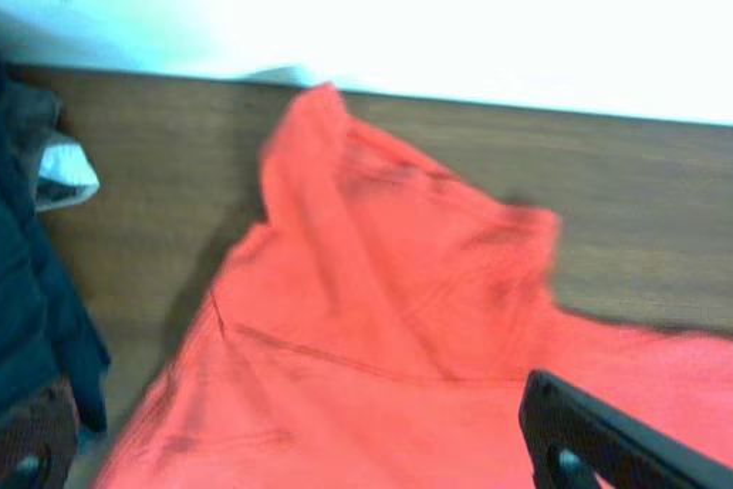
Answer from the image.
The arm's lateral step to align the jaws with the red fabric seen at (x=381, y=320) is 2 inches to the right.
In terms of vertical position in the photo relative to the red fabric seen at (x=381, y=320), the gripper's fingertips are further down.
